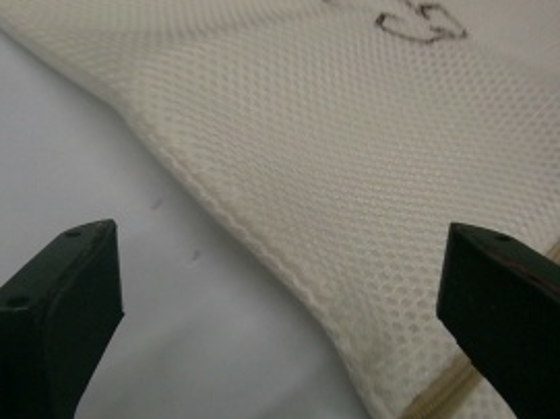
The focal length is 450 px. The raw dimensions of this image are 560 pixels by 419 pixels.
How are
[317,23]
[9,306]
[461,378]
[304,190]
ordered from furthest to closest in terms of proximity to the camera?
[317,23] → [304,190] → [461,378] → [9,306]

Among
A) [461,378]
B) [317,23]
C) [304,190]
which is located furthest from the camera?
[317,23]

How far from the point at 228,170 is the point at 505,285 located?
0.09 m

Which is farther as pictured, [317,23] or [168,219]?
[317,23]

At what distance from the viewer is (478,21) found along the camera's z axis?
0.25 metres

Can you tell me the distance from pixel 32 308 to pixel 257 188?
0.291 feet

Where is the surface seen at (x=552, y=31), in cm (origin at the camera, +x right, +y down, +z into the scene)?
(14.6, -9.6, 25.9)

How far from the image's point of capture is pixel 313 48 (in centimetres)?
19.3

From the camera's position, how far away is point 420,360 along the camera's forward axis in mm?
113

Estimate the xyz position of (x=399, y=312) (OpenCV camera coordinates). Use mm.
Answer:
(32, 28, 123)

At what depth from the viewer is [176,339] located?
4.74 inches

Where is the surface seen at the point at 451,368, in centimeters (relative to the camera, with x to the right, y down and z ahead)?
(4.2, 3.9, 11.3)

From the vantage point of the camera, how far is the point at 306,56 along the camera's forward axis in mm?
189

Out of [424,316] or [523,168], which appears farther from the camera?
[523,168]

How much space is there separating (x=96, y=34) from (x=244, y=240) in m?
0.11

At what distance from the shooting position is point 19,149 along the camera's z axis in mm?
142

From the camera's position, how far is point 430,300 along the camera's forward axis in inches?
5.05

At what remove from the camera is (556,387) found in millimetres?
73

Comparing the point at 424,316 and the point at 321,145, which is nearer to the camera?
the point at 424,316

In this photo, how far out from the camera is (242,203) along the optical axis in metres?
0.13

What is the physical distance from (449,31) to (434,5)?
0.084 ft

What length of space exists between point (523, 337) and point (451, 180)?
0.348ft

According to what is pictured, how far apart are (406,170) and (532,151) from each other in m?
0.06
